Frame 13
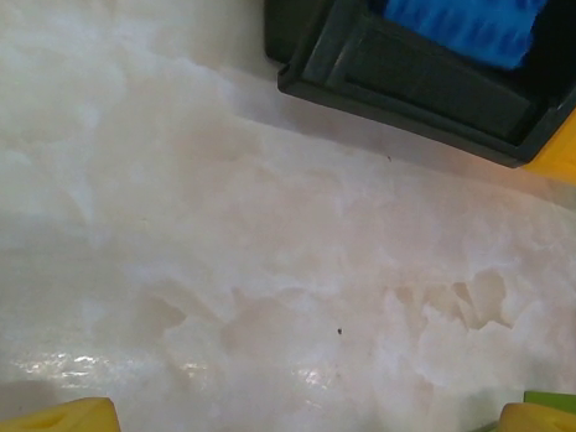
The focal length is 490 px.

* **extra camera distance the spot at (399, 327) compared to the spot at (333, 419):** 1.0 in
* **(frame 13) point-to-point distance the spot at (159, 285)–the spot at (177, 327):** 0.5 in
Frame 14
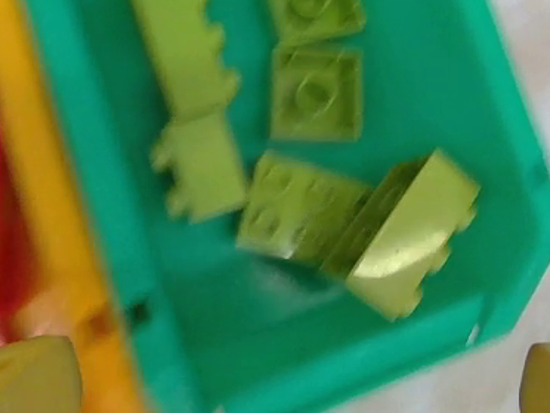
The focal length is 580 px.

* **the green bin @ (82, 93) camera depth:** 5.3 in
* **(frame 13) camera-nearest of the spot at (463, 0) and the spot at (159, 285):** the spot at (159, 285)
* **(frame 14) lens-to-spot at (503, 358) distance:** 9.4 in
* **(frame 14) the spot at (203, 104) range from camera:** 7.3 in
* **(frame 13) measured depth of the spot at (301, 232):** 6.5 in
